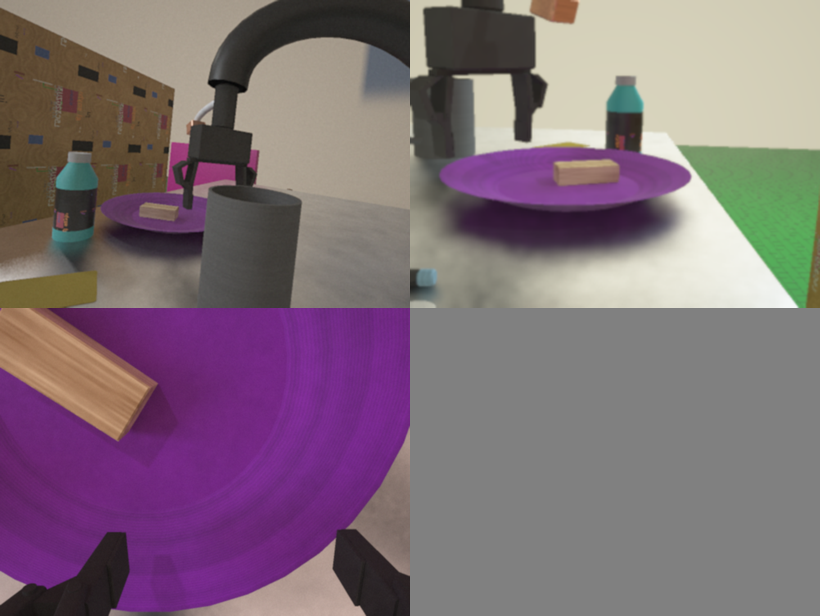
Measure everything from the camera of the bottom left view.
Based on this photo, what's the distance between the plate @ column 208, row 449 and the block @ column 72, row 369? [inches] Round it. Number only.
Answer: 3
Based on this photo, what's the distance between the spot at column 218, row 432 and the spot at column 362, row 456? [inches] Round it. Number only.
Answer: 3
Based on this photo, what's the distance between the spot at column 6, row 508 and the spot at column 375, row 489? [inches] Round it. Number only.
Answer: 8
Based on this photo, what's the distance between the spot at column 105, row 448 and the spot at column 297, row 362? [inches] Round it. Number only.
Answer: 4
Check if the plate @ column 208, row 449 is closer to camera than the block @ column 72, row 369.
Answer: No.
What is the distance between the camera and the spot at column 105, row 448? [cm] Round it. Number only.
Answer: 18
